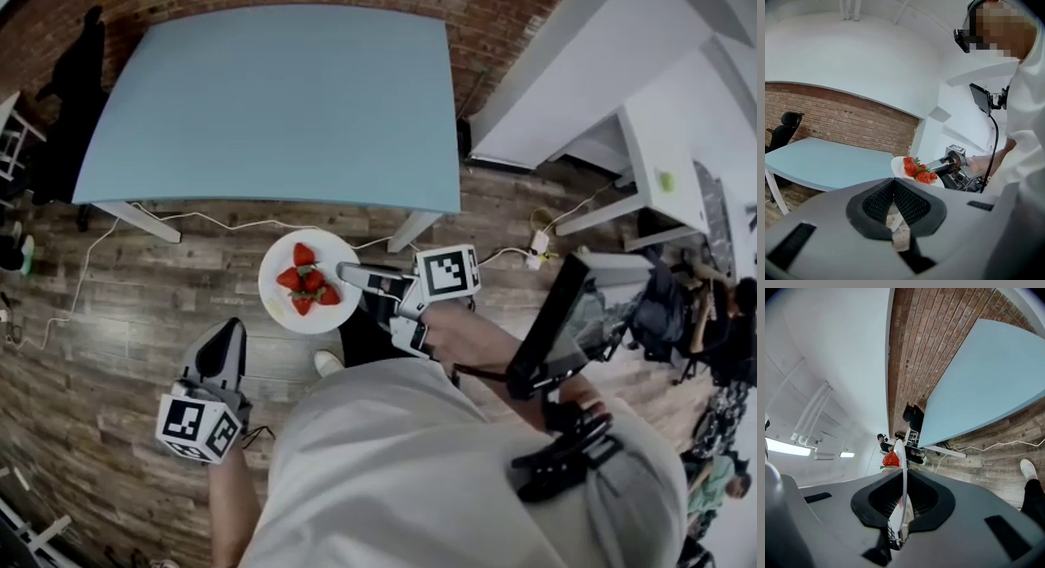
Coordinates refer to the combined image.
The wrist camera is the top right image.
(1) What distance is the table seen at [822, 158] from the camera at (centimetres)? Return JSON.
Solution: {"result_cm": 45.0}
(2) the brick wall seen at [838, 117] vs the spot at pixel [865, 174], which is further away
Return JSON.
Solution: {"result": "brick wall seen at [838, 117]"}
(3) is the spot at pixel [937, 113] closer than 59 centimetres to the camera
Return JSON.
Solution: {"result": false}
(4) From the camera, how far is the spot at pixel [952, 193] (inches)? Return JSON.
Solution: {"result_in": 2.7}
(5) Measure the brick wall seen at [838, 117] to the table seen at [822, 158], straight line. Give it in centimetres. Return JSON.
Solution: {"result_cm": 63.8}
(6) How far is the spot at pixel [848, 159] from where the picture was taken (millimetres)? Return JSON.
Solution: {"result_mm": 628}
